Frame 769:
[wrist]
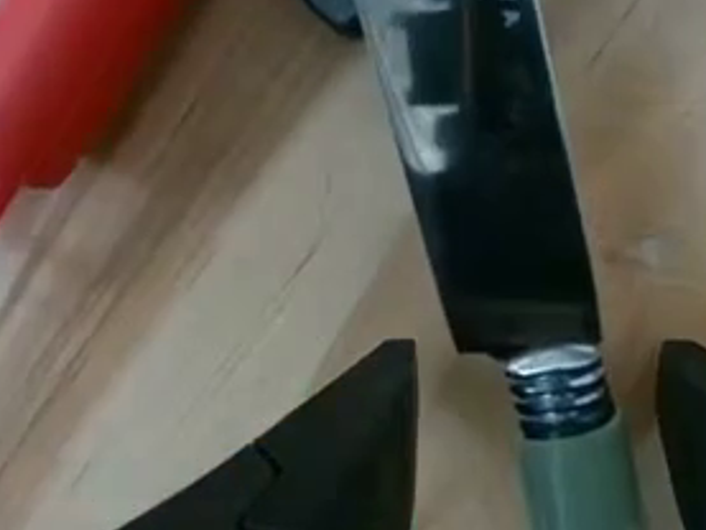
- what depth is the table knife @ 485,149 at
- Approx. 3.5 in.
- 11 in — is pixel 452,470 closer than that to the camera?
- Yes.
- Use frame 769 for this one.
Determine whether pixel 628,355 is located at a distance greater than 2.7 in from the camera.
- Yes.
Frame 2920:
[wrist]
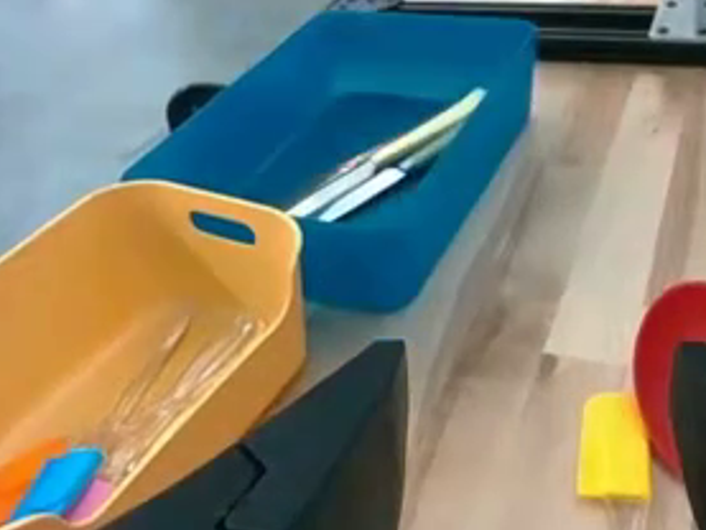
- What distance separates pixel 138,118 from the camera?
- Approx. 103.7 in.
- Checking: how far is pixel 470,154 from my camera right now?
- Approx. 19.7 in.
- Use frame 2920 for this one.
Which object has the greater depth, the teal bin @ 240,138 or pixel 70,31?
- Pixel 70,31.
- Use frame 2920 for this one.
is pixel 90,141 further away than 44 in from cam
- Yes.
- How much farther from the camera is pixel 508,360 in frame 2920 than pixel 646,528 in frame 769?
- 12.5 in.
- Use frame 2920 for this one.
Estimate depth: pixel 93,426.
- Approx. 17.2 in.
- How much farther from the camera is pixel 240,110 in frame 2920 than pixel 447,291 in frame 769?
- 19.6 in.
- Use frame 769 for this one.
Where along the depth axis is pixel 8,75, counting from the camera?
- Approx. 4.1 in.
